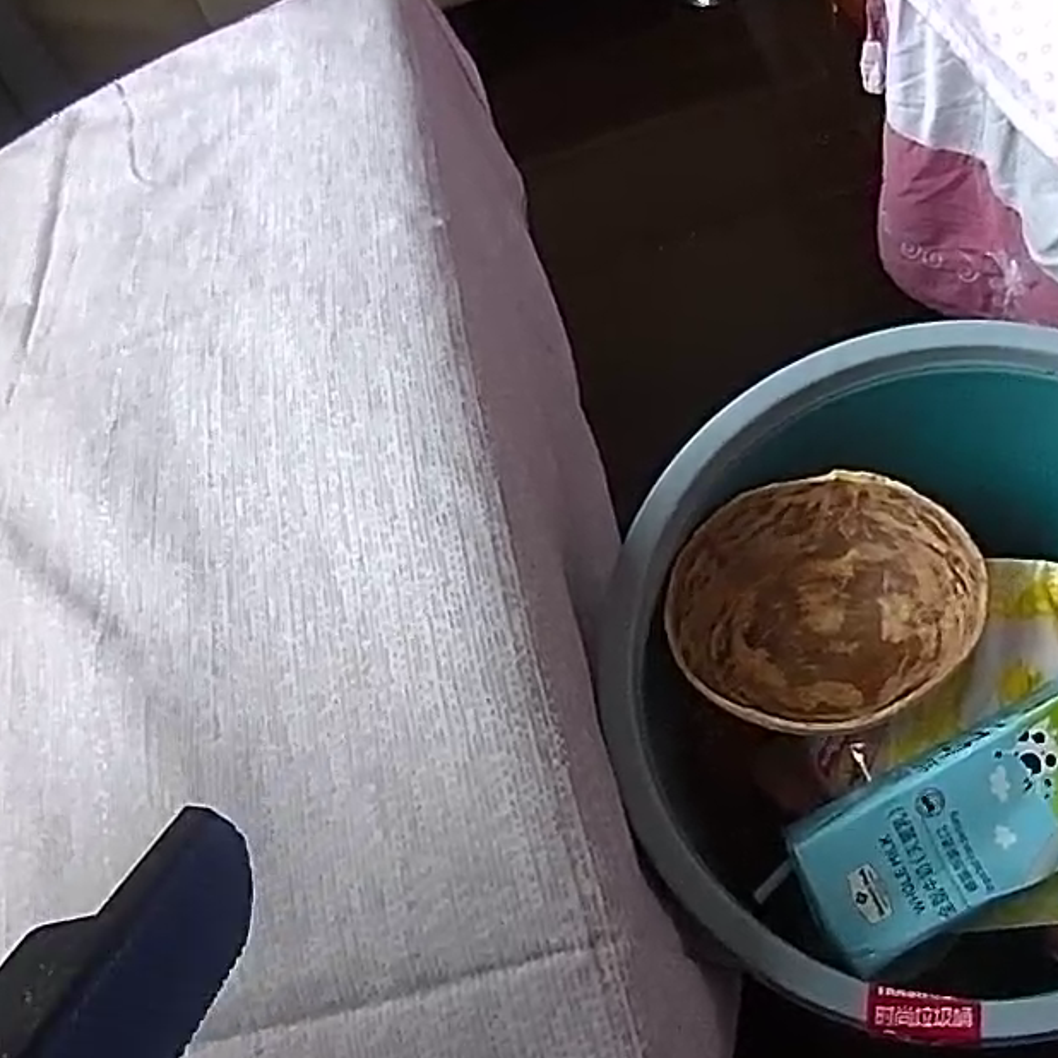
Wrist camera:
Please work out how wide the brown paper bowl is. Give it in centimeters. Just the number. 10.7
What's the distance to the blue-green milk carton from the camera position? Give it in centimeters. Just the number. 29.6
